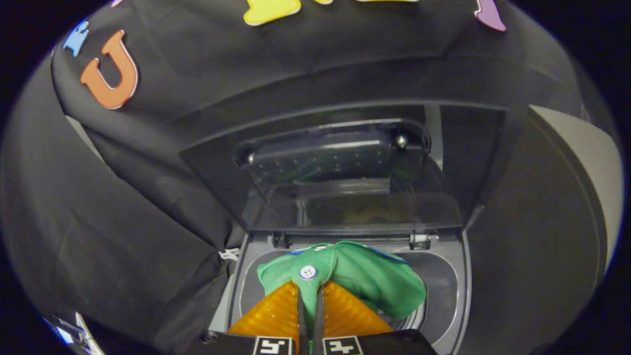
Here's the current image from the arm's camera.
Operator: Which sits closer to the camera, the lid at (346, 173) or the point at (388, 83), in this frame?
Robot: The lid at (346, 173).
